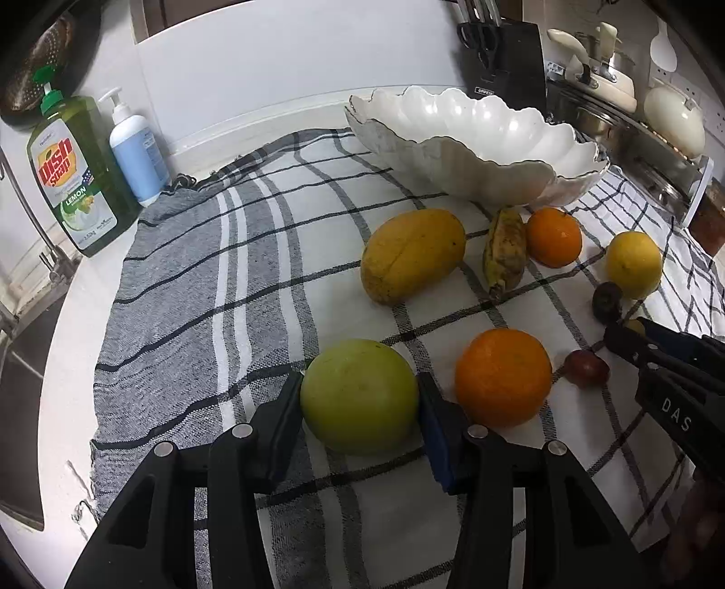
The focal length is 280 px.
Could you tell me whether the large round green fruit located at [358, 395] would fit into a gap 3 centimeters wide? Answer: No
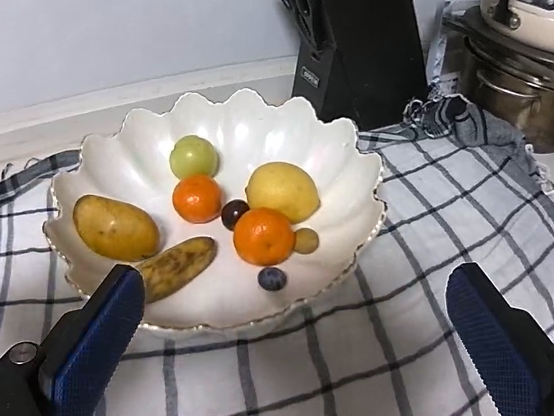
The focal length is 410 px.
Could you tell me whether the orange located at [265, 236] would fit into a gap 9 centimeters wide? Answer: Yes
